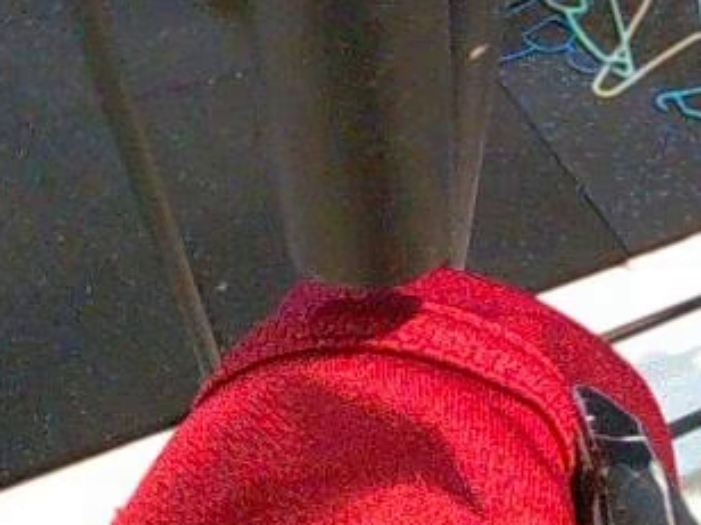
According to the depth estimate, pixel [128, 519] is 10.0 centimeters from the camera.
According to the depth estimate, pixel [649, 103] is 118.0 centimeters from the camera.
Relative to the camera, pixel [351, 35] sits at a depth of 6.8 centimeters.
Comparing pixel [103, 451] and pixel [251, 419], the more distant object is pixel [103, 451].
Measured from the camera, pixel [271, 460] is 8.7 centimeters away.
